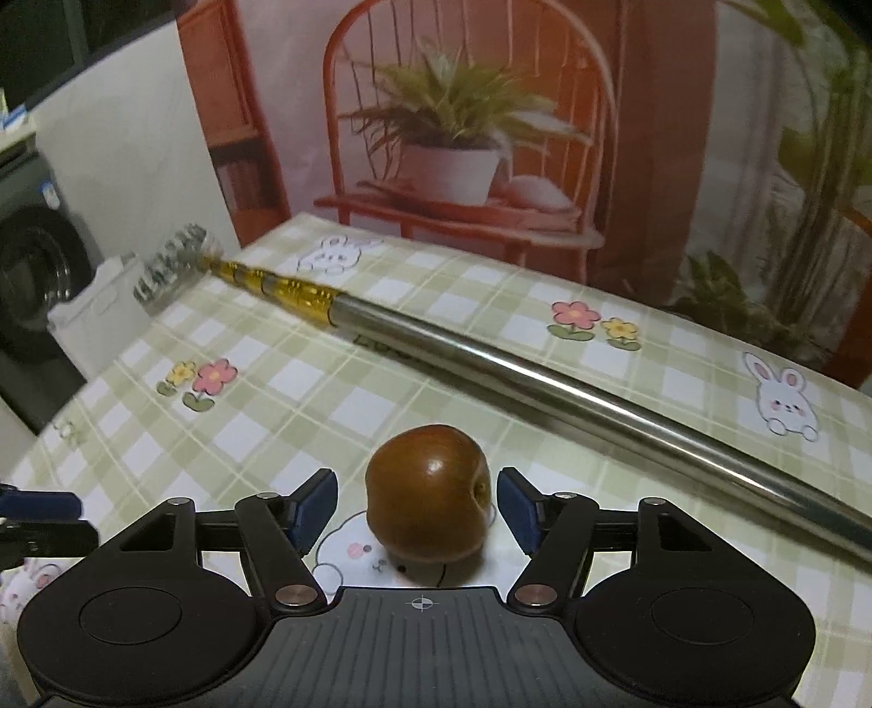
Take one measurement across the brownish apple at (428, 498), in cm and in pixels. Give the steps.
Physical size ≈ 6.3 cm
Endpoints: (428, 425), (428, 561)
Size in pixels = 561 - 425 = 136 px
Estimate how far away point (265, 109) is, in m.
0.535
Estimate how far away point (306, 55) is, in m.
0.440
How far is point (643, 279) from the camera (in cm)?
48.7
